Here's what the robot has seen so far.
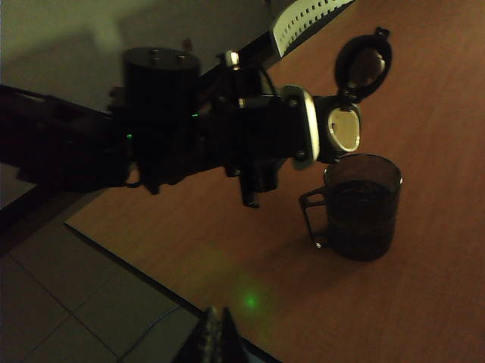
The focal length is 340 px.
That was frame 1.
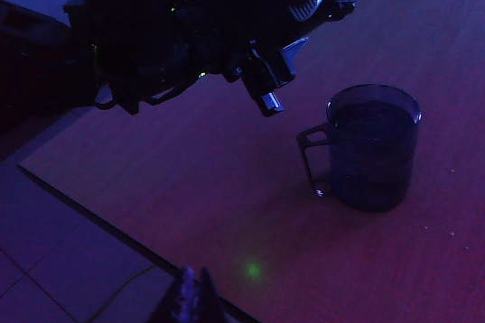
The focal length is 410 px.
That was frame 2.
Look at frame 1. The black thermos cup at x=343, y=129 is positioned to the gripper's right.
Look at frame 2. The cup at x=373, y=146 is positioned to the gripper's right.
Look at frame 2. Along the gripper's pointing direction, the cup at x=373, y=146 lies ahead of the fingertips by 8.5 inches.
